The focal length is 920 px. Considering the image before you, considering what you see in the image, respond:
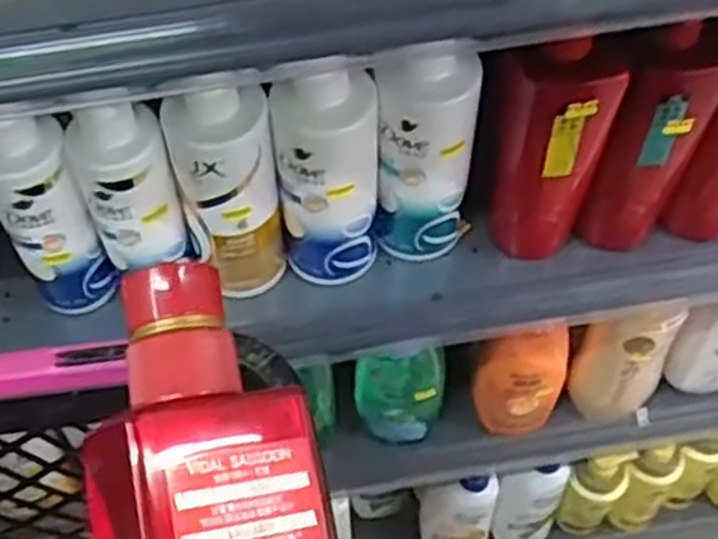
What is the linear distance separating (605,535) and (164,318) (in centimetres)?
117.1

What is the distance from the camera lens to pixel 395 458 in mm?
1105

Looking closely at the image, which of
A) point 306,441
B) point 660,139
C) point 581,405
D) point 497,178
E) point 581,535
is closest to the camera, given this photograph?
point 306,441

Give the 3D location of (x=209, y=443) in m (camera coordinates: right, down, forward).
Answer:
(-0.043, 0.050, 0.262)

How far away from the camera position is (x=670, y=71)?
24.75 inches

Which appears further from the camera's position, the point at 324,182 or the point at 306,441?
the point at 324,182

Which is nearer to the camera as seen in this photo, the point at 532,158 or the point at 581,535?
the point at 532,158

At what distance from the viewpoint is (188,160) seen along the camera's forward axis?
0.631m

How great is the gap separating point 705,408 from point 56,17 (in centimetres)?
89.5

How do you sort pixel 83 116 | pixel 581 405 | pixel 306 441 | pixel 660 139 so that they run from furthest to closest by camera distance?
pixel 581 405 > pixel 660 139 > pixel 83 116 > pixel 306 441

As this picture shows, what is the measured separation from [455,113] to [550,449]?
0.583 metres

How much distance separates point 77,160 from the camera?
62.3 cm

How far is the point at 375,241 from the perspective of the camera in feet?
2.550

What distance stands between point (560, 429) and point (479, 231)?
0.391 meters

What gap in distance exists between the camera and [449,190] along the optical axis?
71.7 centimetres

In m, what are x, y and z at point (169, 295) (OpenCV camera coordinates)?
(-0.061, 0.008, 0.291)

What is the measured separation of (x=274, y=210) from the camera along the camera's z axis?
697 millimetres

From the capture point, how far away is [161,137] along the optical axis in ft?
2.078

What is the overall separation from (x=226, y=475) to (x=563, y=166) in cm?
48.5

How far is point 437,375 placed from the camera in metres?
0.958

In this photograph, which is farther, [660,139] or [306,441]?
[660,139]

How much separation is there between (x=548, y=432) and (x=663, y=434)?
0.152 m

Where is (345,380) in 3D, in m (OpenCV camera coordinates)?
(-0.014, 0.115, 0.957)
